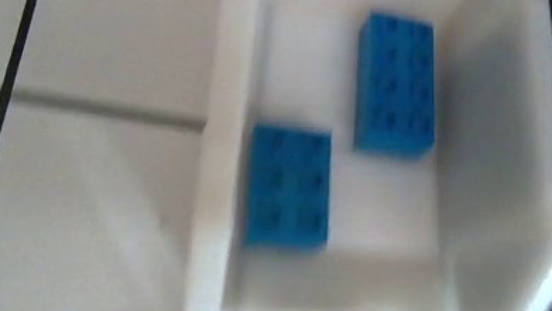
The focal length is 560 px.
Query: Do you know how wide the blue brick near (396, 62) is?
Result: 3.5 cm
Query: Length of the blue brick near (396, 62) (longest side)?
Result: 6.5 cm
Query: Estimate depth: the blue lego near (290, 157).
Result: 22.5 cm
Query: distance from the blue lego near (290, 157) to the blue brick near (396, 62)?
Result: 6.9 cm
